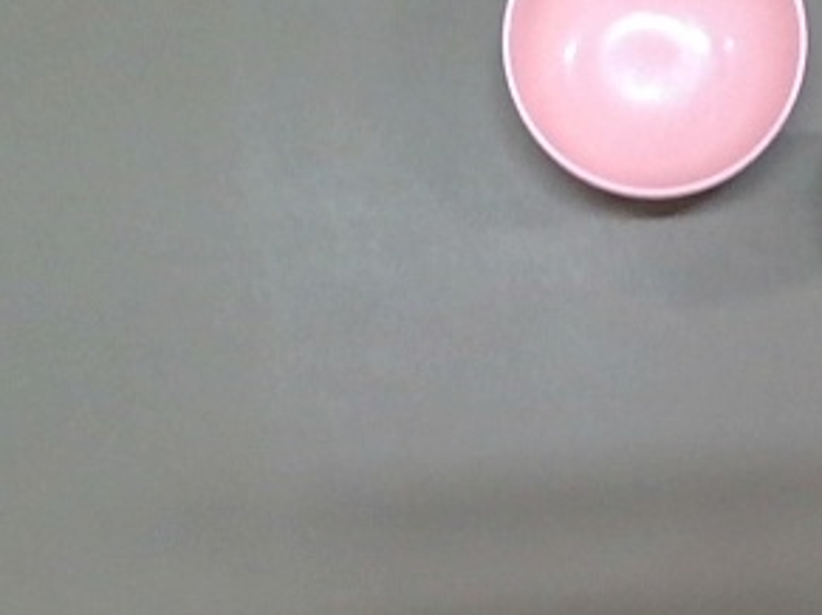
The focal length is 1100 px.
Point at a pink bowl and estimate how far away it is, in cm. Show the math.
Position in the image: (653, 38)
Edges: (501, 42), (809, 42)
Span in the image = 809 - 501 = 308 px
Actual span ≈ 13.6 cm
Depth = focal length × actual span / span in the image = 1100 × 13.6 / 308 = 48.6 cm
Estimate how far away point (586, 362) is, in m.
0.550
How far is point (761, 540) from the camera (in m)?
0.559
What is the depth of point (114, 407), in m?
0.554
